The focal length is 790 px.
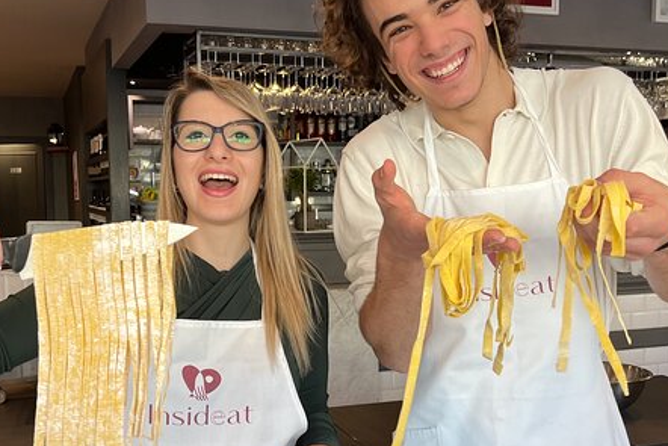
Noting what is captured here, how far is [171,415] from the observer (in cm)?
143

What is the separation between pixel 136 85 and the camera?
6.67 meters

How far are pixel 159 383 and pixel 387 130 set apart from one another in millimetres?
753

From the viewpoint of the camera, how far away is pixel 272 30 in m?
4.82

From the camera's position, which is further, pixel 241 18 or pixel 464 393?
pixel 241 18

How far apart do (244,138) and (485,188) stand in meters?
0.48

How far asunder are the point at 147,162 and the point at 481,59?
5.63 metres

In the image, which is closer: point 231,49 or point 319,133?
point 231,49

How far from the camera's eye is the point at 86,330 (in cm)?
112

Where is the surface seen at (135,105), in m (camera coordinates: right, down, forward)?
(-1.70, -1.01, 6.72)

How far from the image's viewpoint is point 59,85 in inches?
437

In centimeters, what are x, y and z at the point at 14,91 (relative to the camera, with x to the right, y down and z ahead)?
(-477, -196, 1165)

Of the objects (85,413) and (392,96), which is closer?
(85,413)

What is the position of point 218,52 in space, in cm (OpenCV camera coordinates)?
(-72, -106, 492)

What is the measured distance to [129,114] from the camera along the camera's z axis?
21.6 ft

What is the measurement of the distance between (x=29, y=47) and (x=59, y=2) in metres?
2.17

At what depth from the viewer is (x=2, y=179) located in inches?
485

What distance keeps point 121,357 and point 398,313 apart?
49cm

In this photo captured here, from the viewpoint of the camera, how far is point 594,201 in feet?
3.36

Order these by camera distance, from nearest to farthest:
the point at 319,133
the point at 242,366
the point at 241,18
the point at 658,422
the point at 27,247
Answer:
1. the point at 27,247
2. the point at 242,366
3. the point at 658,422
4. the point at 241,18
5. the point at 319,133

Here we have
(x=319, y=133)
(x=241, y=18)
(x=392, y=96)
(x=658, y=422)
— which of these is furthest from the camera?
(x=319, y=133)

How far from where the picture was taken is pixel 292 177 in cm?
544

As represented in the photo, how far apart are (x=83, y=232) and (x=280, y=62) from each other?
4174 mm
